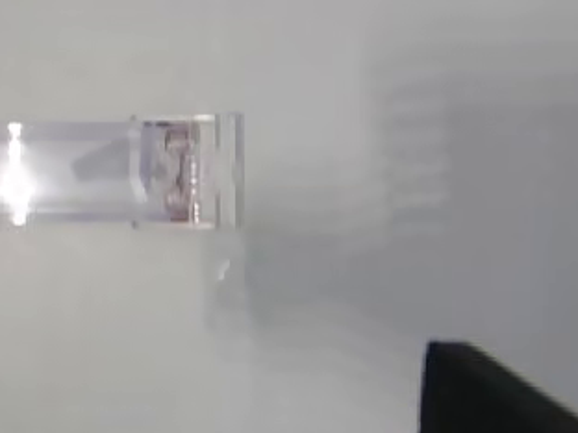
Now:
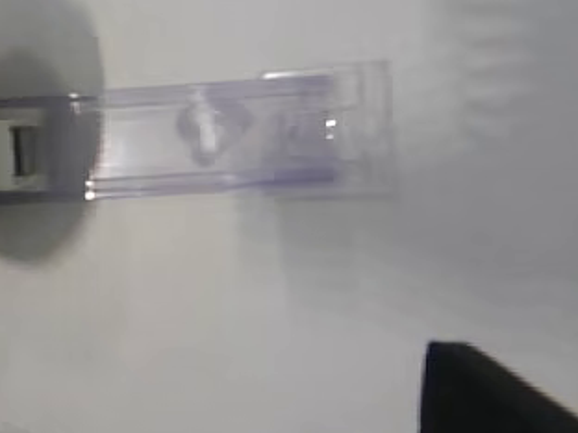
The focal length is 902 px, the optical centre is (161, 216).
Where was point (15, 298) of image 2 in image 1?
out of view
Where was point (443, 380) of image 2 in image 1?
on the gripper
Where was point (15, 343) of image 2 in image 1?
out of view
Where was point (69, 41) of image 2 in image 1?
out of view
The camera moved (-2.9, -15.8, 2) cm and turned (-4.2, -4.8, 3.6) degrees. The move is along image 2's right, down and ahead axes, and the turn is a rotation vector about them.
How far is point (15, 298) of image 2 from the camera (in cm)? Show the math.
Same point in image 1: out of view, so can't triangulate
Depth ≈ 29.2 cm
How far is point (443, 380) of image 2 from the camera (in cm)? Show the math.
Same point in image 1: it moves with the camera, so can't triangulate
Depth ≈ 10.9 cm
